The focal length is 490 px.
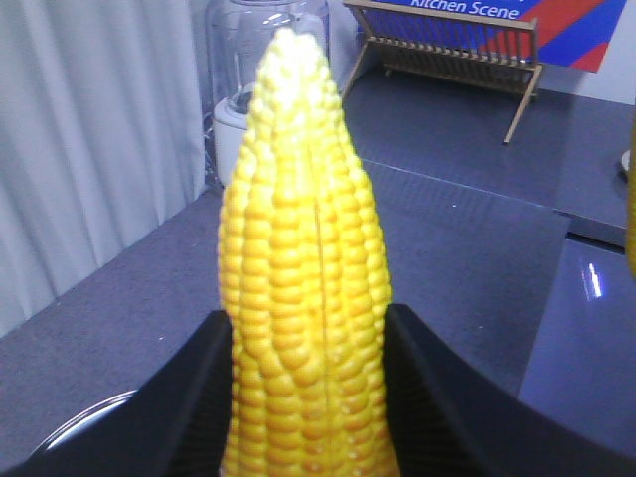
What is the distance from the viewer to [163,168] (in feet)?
2.656

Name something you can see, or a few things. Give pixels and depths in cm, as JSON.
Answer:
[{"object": "dish rack", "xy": [452, 51], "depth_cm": 123.1}, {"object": "corn cob", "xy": [303, 229], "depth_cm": 10.6}]

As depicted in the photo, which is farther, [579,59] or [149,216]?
[579,59]

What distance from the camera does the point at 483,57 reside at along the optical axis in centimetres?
120.1

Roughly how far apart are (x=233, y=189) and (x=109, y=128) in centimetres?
64.0

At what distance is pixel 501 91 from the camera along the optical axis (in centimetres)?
129.2

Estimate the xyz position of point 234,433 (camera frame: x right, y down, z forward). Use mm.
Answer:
(-14, 44, 99)

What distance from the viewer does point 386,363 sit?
0.345ft

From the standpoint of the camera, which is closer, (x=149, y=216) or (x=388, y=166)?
(x=149, y=216)

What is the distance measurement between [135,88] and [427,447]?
730 mm

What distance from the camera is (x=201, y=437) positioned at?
6.7cm

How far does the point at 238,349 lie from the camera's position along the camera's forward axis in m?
0.106

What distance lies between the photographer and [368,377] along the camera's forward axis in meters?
0.084

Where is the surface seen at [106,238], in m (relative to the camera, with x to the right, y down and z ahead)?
(-0.305, 0.034, 0.754)

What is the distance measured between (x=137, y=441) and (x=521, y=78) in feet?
4.359

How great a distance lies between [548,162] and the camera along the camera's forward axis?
1037 millimetres

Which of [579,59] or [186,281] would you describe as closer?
[186,281]

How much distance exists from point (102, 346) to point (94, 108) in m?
0.311
